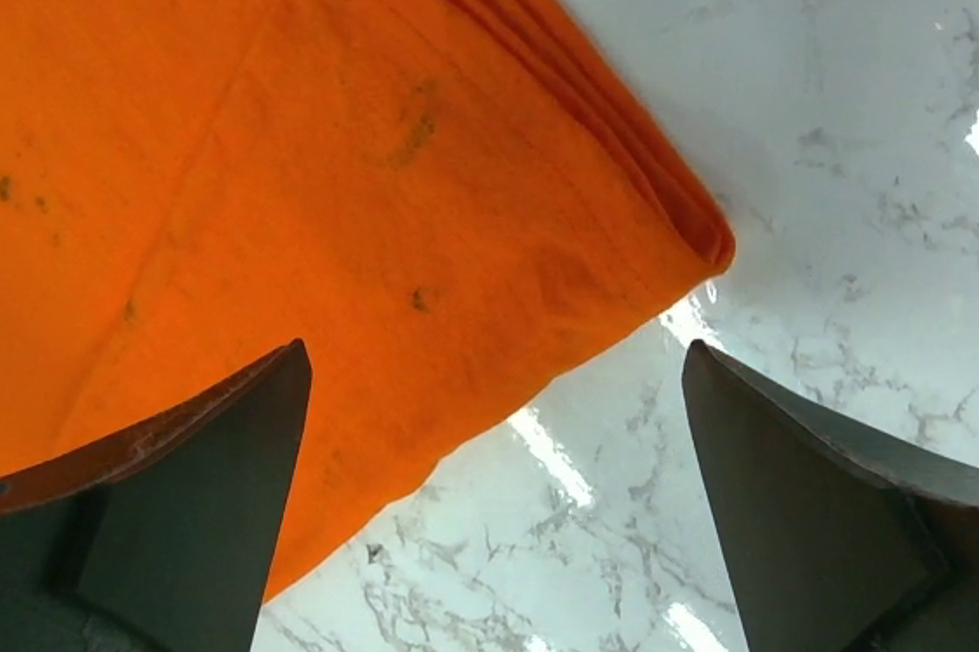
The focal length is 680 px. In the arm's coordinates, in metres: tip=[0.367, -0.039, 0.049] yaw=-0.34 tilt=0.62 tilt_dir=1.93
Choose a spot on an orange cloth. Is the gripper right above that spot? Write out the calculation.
Orange cloth: at (272, 101)
Going straight down, the gripper lands at: (550, 300)
Gap right in the picture ≈ -0.087 m
Gap up in the picture ≈ 0.046 m
Picture right, in the arm's axes = (cos(yaw), sin(yaw)) = (cos(-0.34), sin(-0.34)) = (0.943, -0.333)
Picture up, in the arm's axes = (-sin(yaw), cos(yaw)) = (0.333, 0.943)
Move = gap right × picture right + gap up × picture up = -0.087 × (0.943, -0.333) + 0.046 × (0.333, 0.943) = (-0.067, 0.072) m
Goal = tip + move = (0.367, -0.039) + (-0.067, 0.072) = (0.300, 0.033) m
Distance to move = √((-0.067)² + 0.072²) = 0.098 m
Lined up (within 0.02 m)? 0.098 ≥ 0.02, so no
